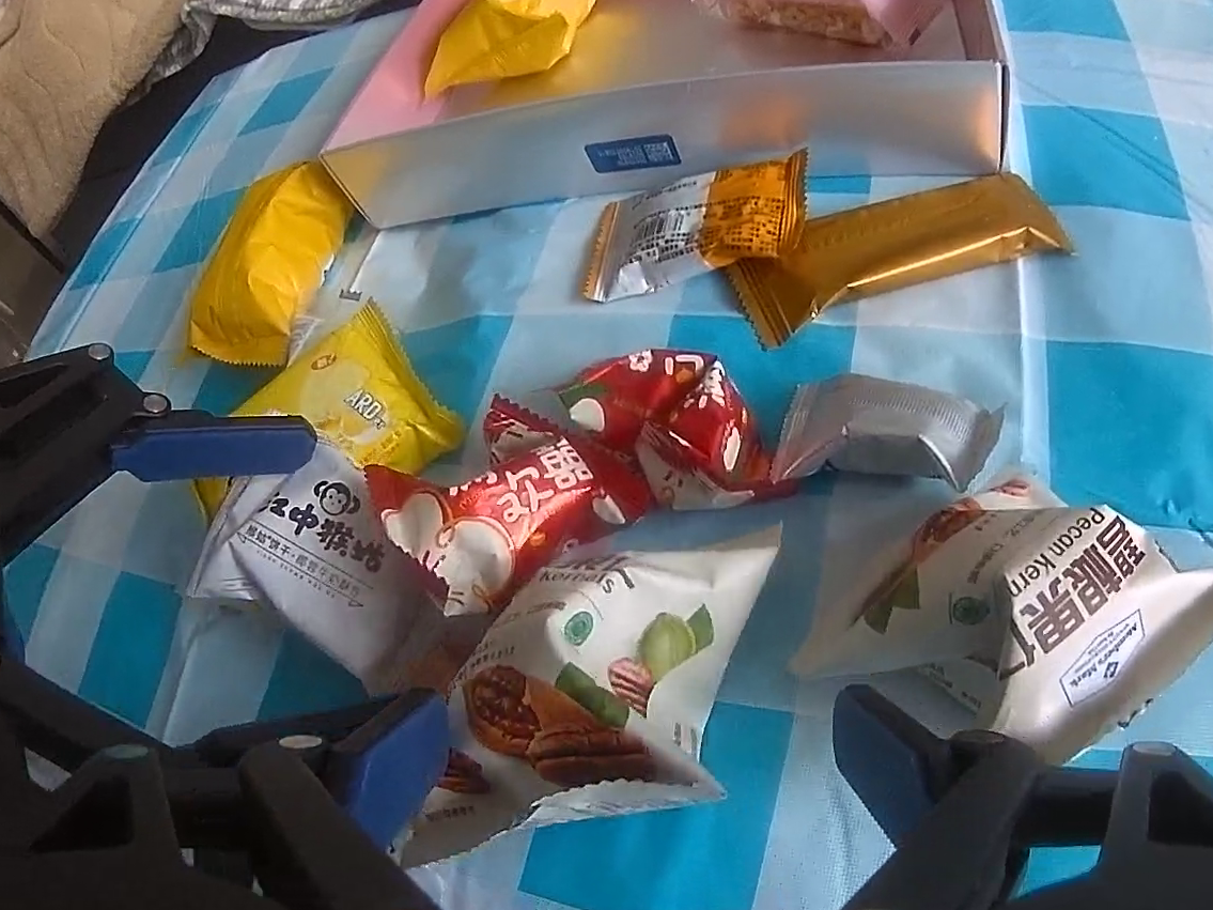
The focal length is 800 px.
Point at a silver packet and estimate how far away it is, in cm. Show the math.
Location: (851, 422)
Endpoints: (886, 474), (890, 381)
Apparent span = √((890 - 886)² + (474 - 381)²) = 93 px
Physical span ≈ 2.2 cm
Distance from the camera = focal length × physical span / apparent span = 800 × 2.2 / 93 = 18.9 cm
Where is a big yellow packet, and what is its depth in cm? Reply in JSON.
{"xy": [353, 384], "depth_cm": 23.2}
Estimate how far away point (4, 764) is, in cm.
10.9
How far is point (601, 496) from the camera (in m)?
0.196
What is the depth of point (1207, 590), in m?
0.123
